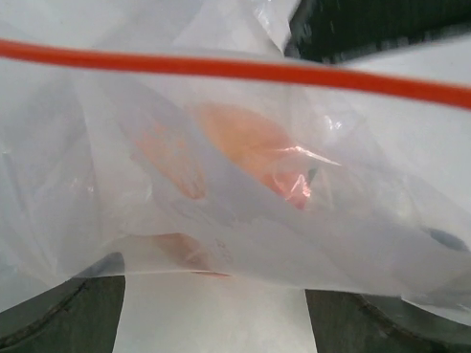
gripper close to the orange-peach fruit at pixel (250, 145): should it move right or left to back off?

Left.

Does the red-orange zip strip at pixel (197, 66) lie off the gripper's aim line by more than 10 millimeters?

Yes.

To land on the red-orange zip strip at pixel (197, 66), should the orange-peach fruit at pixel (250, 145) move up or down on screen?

Up.

